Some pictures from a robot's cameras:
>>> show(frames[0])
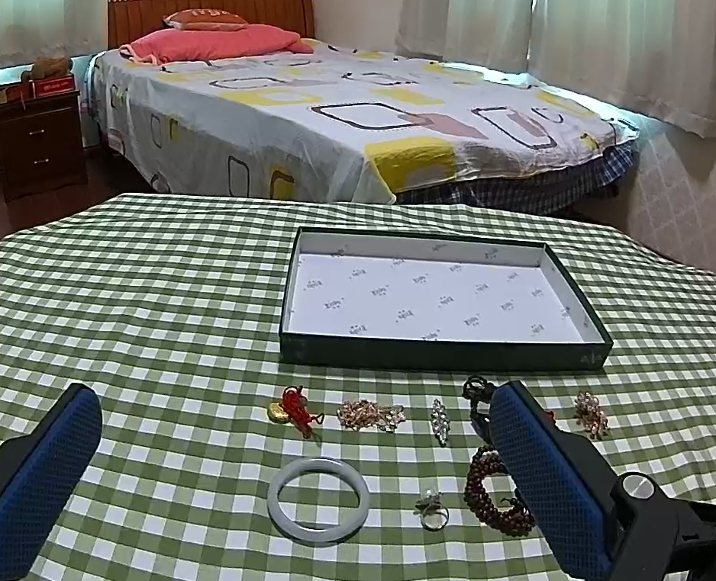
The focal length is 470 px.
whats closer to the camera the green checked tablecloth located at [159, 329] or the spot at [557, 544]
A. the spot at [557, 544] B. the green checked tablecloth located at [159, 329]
A. the spot at [557, 544]
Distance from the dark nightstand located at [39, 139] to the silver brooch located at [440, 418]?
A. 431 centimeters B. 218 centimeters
B. 218 centimeters
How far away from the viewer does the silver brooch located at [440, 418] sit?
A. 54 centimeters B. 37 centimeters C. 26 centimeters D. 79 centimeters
B. 37 centimeters
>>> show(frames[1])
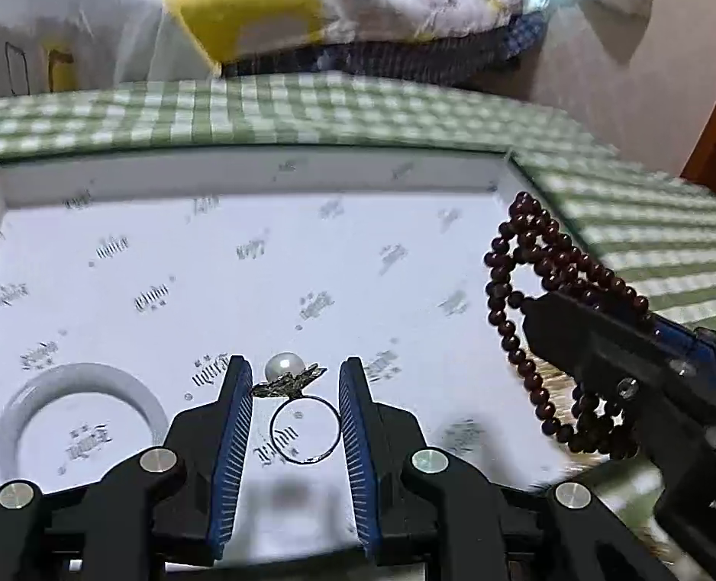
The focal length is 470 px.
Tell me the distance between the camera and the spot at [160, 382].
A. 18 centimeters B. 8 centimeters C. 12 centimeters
A. 18 centimeters
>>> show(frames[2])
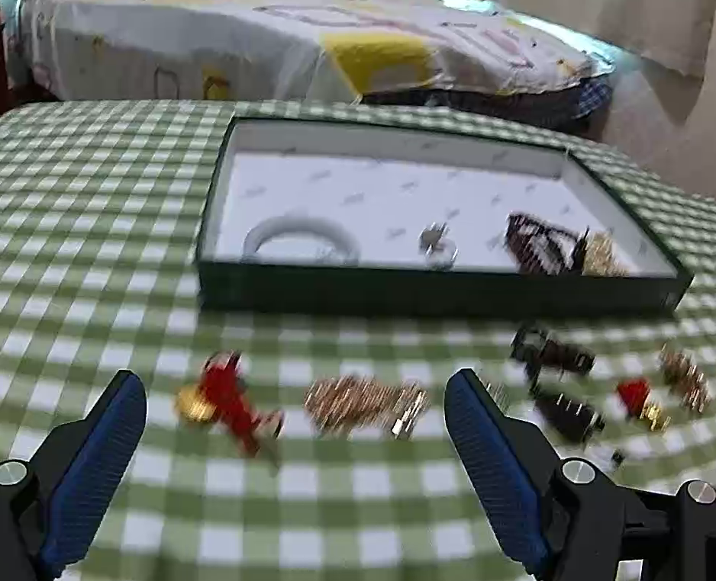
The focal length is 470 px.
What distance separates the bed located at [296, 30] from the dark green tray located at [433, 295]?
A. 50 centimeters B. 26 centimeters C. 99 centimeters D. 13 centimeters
A. 50 centimeters
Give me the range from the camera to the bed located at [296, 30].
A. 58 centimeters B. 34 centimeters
A. 58 centimeters
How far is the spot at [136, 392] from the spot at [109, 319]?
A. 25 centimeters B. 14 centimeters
B. 14 centimeters
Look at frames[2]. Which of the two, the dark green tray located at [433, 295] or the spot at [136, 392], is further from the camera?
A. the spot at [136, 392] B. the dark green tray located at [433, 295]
B. the dark green tray located at [433, 295]
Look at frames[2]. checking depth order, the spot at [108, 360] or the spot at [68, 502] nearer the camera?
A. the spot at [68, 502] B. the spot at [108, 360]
A. the spot at [68, 502]
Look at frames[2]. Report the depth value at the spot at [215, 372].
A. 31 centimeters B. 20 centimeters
B. 20 centimeters
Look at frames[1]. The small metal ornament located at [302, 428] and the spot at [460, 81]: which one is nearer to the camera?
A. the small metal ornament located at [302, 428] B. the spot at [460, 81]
A. the small metal ornament located at [302, 428]
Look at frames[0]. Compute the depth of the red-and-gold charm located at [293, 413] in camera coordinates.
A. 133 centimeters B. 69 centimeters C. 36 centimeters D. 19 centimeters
C. 36 centimeters
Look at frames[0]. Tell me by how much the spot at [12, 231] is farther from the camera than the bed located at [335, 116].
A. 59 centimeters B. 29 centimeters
A. 59 centimeters
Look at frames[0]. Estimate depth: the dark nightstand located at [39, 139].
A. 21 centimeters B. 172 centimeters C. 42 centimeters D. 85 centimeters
B. 172 centimeters
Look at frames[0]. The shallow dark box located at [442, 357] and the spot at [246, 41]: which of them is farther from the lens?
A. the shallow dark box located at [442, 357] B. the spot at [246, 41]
B. the spot at [246, 41]
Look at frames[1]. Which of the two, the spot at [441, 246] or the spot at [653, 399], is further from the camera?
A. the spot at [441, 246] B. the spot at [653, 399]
A. the spot at [441, 246]
